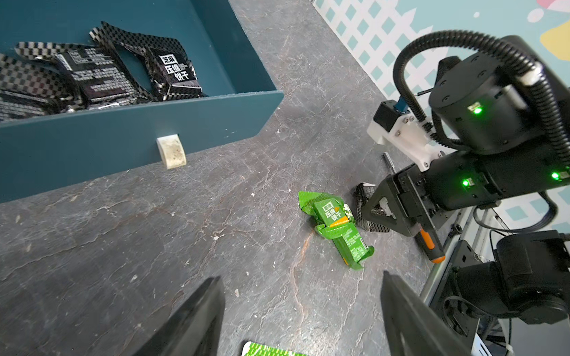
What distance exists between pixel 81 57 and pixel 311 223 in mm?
268

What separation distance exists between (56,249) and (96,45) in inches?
6.20

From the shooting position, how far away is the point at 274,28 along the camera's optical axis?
0.49 metres

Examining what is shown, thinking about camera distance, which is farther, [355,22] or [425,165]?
[355,22]

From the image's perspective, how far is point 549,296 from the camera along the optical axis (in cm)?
25.2

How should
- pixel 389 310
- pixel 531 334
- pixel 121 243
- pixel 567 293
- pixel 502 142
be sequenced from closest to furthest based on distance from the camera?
pixel 389 310
pixel 502 142
pixel 121 243
pixel 567 293
pixel 531 334

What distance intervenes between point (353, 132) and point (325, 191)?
163 mm

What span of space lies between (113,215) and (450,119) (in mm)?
297

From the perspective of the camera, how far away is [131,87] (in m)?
0.18

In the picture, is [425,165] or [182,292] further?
[425,165]

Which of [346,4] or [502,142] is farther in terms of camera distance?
[346,4]

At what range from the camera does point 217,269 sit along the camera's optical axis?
23.7 centimetres

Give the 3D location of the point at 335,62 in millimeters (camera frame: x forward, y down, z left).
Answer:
(543, -269, -126)

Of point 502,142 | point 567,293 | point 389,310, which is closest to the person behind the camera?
point 389,310

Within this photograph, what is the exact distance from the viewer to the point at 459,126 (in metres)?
0.16

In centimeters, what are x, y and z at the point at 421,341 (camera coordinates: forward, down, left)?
(6.6, 4.4, -3.9)

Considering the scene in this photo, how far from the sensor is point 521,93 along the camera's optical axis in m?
0.14

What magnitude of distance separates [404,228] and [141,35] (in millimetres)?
330

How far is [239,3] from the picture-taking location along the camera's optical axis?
47.5 cm

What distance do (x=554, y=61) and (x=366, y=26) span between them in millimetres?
420

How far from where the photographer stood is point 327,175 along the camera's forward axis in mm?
357

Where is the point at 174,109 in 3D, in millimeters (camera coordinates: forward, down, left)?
(147, -41, 69)

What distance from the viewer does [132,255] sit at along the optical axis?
214 millimetres
